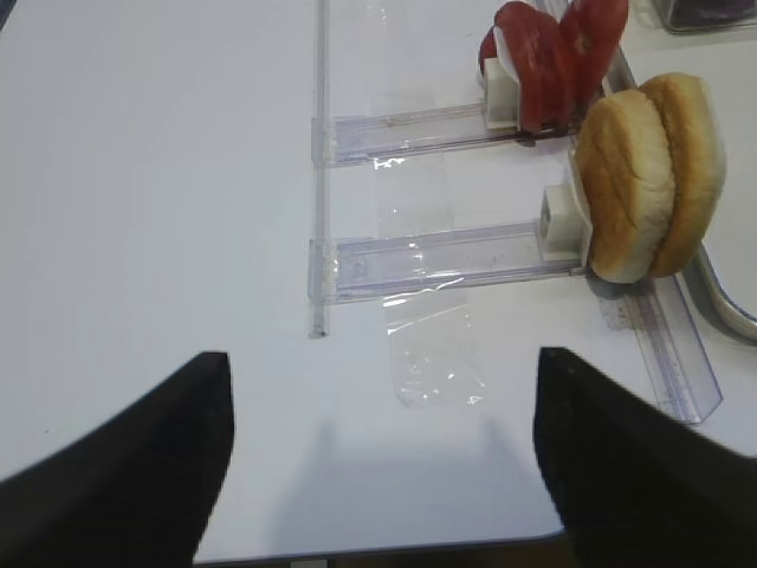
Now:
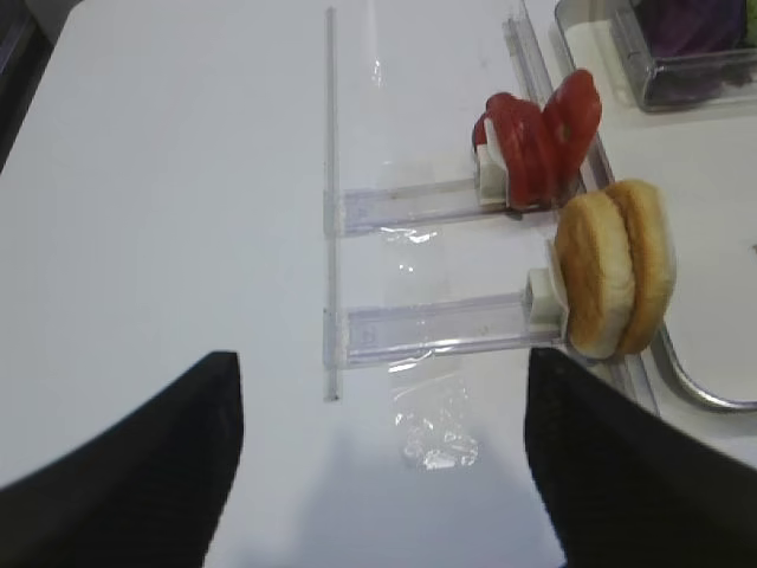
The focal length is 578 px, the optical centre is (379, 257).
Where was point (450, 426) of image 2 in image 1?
[452, 364]
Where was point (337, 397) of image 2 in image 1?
[324, 333]
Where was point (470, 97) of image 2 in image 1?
[476, 22]
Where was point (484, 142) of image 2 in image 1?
[493, 55]
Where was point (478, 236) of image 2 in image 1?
[485, 163]
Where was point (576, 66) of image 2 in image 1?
out of view
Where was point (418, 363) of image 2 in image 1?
[416, 297]
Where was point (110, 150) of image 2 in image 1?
[79, 79]
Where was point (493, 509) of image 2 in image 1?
[502, 454]
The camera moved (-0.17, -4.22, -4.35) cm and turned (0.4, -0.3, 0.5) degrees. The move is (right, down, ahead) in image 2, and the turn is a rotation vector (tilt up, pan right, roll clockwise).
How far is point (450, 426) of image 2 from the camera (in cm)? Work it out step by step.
In image 1: (452, 364)
Lens distortion: small
Corrected for the turn = (452, 364) rotated by (-0.4, 0.3, -0.5) degrees = (456, 368)
Parallax in y = 368 - 426 = -58 px
Pixels from centre = 368 - 257 = 111 px
Depth = (focal length * move down - pixels from centre * move ahead) / parallax = (578 * (-4.22) - 111 * (-4.35)) / (-58) = (-2439.16 - (-482.85)) / (-58) = -1956.31 / (-58) = 33.7 cm
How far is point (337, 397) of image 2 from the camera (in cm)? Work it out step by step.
In image 1: (324, 333)
Lens distortion: small
Corrected for the turn = (324, 333) rotated by (-0.4, 0.3, -0.5) degrees = (328, 338)
Parallax in y = 338 - 397 = -59 px
Pixels from centre = 338 - 257 = 81 px
Depth = (focal length * move down - pixels from centre * move ahead) / parallax = (578 * (-4.22) - 81 * (-4.35)) / (-59) = (-2439.16 - (-352.35)) / (-59) = -2086.81 / (-59) = 35.4 cm
